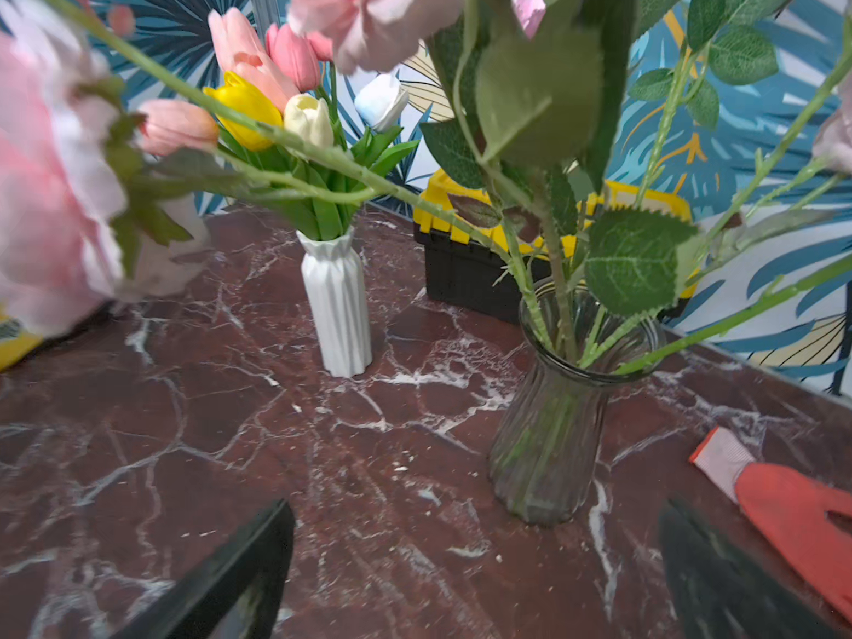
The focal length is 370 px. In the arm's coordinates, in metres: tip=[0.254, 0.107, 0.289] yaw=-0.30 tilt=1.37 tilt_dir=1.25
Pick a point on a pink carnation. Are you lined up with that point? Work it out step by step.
Pink carnation: at (374, 17)
Where the gripper would land, going straight down: below the image
Gap right in the image: about -0.040 m
Gap up in the image: about 0.086 m
Image right, in the arm's axes = (cos(yaw), sin(yaw)) = (cos(-0.30), sin(-0.30)) = (0.955, -0.296)
Image up, in the arm's axes = (-sin(yaw), cos(yaw)) = (0.296, 0.955)
Move = gap right * image right + gap up * image up = -0.040 * (0.955, -0.296) + 0.086 * (0.296, 0.955) = (-0.013, 0.094) m
Goal = tip + move = (0.254, 0.107) + (-0.013, 0.094) = (0.241, 0.201) m
Length of the move = sqrt((-0.013)^2 + 0.094^2) = 0.095 m
Lined up (within 0.02 m)? 0.095 >= 0.02, so no
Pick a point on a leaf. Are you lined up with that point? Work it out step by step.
Leaf: at (743, 60)
Where the gripper would land, going straight down: below the image
Gap right in the image: about 0.168 m
Gap up in the image: about 0.243 m
Image right, in the arm's axes = (cos(yaw), sin(yaw)) = (cos(-0.30), sin(-0.30)) = (0.955, -0.296)
Image up, in the arm's axes = (-sin(yaw), cos(yaw)) = (0.296, 0.955)
Move = gap right * image right + gap up * image up = 0.168 * (0.955, -0.296) + 0.243 * (0.296, 0.955) = (0.232, 0.182) m
Goal = tip + move = (0.254, 0.107) + (0.232, 0.182) = (0.486, 0.289) m
Length of the move = sqrt(0.232^2 + 0.182^2) = 0.295 m
Lined up (within 0.02 m)? 0.295 >= 0.02, so no
